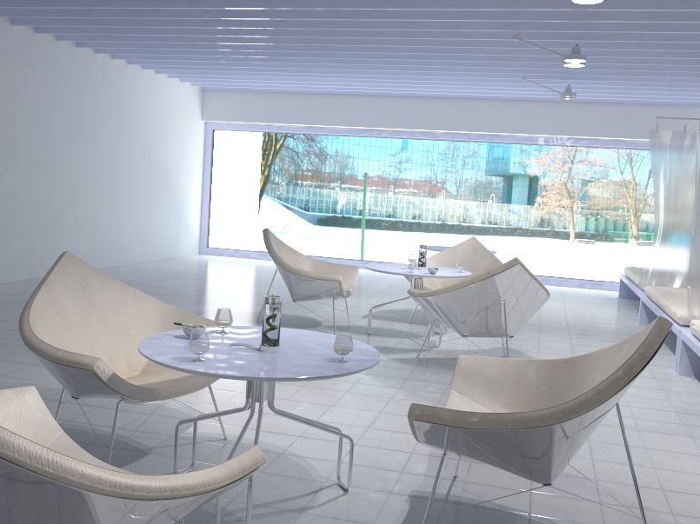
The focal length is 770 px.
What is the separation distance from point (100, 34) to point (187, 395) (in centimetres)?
480

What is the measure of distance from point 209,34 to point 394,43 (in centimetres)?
172

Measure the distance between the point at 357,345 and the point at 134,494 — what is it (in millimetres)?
1404

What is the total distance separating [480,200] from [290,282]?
22.8 ft

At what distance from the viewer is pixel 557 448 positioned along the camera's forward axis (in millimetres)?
2291

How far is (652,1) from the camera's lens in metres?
5.23

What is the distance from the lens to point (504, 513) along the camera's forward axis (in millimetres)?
2723

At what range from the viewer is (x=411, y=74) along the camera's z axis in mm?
8808

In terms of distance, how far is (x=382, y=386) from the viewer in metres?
4.40

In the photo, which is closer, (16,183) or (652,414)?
(652,414)

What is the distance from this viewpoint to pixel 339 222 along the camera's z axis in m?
12.8

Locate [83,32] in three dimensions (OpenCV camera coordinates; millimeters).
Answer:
(-2590, -2234, 7465)

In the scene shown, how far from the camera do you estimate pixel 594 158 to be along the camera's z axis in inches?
463

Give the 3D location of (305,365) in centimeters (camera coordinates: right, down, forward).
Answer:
(-14, 33, 244)

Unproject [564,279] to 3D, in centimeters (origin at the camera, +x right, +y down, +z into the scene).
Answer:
(290, 23, 1042)

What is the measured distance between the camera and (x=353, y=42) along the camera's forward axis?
7.17 meters

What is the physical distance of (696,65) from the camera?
7.12 metres

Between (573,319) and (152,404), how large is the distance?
16.0 ft

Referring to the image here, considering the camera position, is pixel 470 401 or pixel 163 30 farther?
pixel 163 30

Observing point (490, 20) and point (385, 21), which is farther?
point (385, 21)

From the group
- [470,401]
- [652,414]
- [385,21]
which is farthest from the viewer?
[385,21]

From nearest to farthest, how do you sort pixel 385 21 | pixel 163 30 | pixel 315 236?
pixel 385 21 < pixel 163 30 < pixel 315 236

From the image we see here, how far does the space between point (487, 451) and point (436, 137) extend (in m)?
8.72
